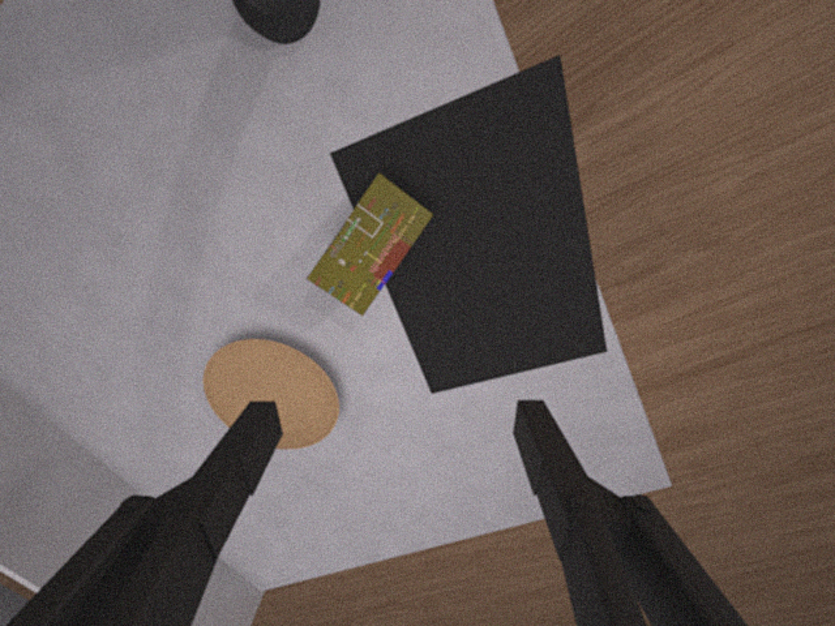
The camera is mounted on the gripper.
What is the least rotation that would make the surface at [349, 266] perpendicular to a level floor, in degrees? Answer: 68
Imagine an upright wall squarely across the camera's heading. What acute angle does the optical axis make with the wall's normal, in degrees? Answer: 64
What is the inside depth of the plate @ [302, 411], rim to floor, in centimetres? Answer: 1.4
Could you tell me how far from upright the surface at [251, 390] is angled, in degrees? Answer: 90
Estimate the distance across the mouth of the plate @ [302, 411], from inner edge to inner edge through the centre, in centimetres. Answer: 22.7
